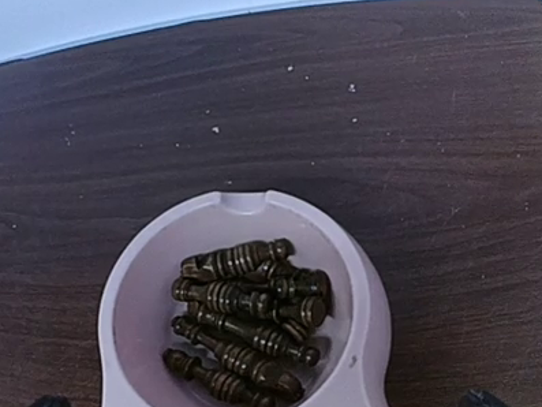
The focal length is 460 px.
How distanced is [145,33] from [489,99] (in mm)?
347

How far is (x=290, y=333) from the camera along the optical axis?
23.9cm

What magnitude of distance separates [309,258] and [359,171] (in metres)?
0.086

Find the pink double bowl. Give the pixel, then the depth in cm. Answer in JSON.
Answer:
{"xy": [361, 307], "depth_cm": 20.5}

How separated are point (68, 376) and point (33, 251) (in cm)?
10.7

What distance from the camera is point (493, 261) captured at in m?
0.259

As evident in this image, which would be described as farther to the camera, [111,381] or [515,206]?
[515,206]

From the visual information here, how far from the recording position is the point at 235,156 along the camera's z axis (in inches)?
13.31

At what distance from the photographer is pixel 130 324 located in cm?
23.5

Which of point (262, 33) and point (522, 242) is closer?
point (522, 242)

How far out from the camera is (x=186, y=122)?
0.368 m

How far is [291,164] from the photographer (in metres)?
0.325

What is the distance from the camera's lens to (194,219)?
0.839 feet

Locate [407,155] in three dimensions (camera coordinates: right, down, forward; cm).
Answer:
(9.6, -3.3, 31.4)

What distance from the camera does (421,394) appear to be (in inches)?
8.86

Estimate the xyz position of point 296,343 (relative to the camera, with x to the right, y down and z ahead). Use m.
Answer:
(0.014, 0.074, 0.237)

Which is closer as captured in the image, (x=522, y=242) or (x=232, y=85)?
(x=522, y=242)

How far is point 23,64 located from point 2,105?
7.1 cm
